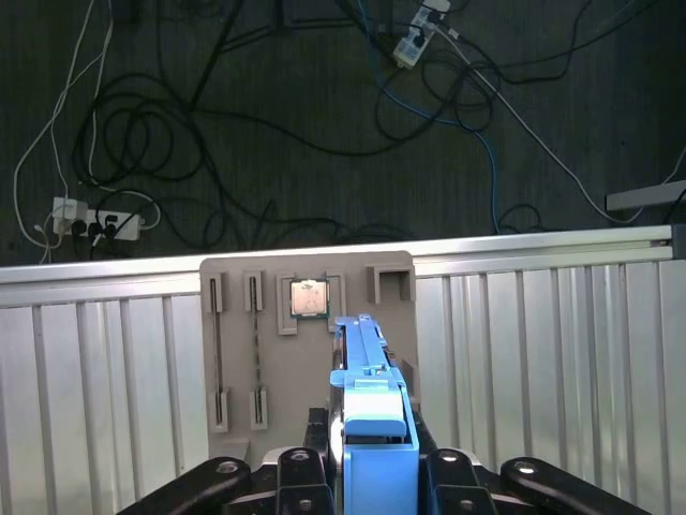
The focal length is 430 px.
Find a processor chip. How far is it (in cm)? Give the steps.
Location: (308, 294)
Edges: (309, 279), (309, 317)
Apparent size = 317 - 279 = 38 px
Real size ≈ 3.6 cm
Distance from the camera = focal length * real size / apparent size = 430 * 3.6 / 38 = 40.7 cm
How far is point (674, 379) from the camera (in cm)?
46.2
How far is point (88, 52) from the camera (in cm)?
119.1
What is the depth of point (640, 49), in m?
1.34
